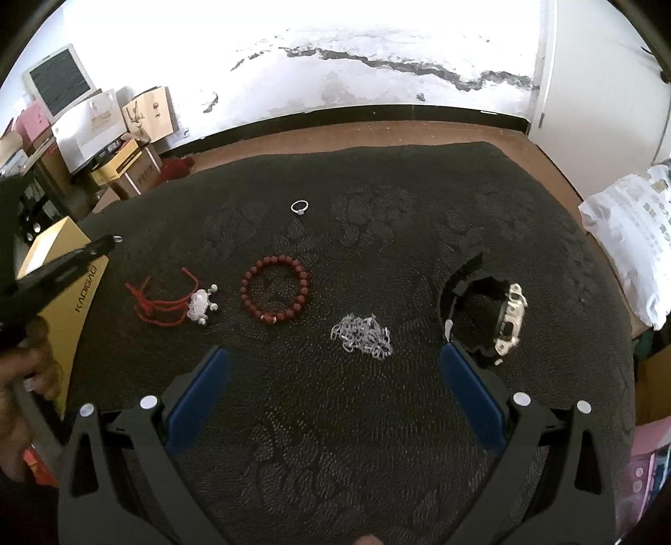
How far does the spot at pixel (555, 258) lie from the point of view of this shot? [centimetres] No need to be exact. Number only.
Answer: 20
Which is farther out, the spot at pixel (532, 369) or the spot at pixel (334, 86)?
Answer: spot at pixel (334, 86)
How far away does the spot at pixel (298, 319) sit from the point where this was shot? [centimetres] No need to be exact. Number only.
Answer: 20
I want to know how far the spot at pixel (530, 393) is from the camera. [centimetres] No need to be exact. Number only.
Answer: 14
